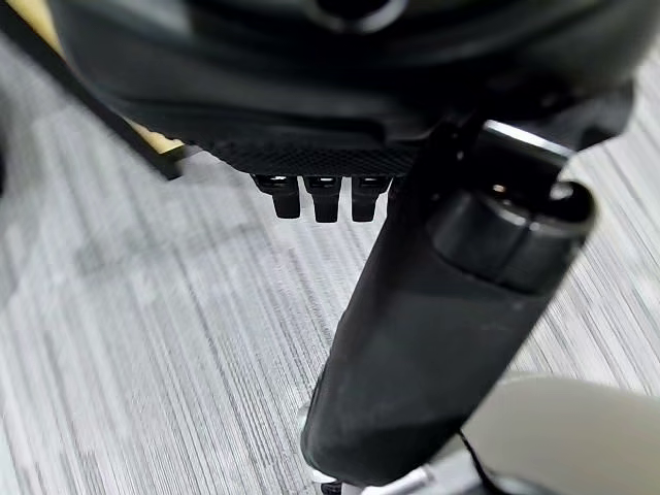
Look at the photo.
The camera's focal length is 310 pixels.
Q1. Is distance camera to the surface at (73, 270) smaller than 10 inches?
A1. Nope.

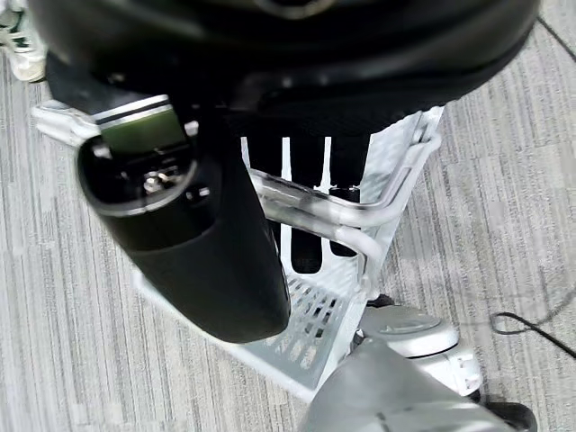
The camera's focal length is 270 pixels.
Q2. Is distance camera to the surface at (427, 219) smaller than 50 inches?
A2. Yep.

